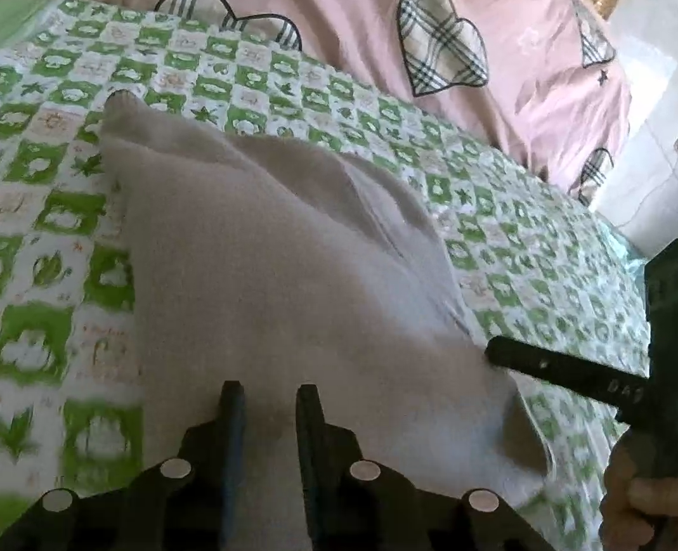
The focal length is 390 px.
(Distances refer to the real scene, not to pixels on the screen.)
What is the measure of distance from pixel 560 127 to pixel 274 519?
0.833 m

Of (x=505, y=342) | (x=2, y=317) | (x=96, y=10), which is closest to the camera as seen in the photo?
(x=2, y=317)

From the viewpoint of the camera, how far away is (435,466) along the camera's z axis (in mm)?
171

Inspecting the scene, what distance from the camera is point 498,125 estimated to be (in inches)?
24.42

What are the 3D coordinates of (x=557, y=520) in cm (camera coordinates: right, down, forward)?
(17.9, 18.0, 22.4)

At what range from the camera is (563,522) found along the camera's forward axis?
0.224 m

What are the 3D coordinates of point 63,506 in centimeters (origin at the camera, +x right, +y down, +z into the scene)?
(-5.9, 5.2, 6.0)

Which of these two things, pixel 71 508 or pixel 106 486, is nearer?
pixel 71 508

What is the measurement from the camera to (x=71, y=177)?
21.1 cm

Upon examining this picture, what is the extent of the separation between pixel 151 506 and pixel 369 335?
0.143m

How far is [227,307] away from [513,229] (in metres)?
0.448

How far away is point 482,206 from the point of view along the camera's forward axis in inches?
19.23

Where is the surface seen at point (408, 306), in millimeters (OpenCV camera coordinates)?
(42, 18, 231)

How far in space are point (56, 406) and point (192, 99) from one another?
0.291 m

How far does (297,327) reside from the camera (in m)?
0.178

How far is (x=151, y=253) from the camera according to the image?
0.568 feet

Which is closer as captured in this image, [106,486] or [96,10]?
[106,486]

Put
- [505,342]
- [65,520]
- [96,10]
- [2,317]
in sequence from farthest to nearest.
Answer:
[96,10], [505,342], [2,317], [65,520]

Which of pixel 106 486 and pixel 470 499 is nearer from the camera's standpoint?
pixel 470 499

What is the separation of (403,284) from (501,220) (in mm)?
319

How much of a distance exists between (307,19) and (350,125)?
0.558 ft

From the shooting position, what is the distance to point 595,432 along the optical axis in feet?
0.989

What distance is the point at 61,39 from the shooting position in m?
0.278
